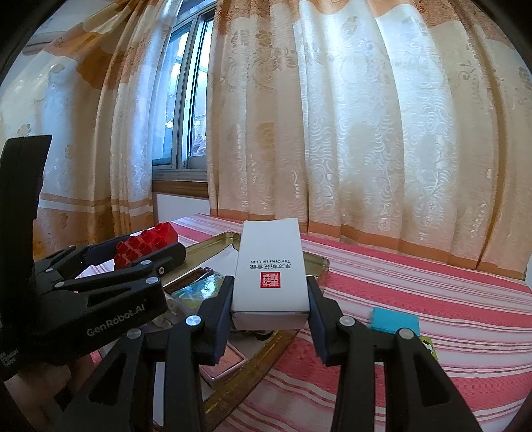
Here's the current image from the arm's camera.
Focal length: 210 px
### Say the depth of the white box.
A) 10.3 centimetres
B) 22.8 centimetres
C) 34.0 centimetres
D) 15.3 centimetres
A) 10.3 centimetres

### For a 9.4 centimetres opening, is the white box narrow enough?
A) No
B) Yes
B) Yes

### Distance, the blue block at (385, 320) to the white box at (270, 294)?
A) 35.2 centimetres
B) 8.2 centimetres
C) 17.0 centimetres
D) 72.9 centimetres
C) 17.0 centimetres

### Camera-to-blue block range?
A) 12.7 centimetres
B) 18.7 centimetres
B) 18.7 centimetres

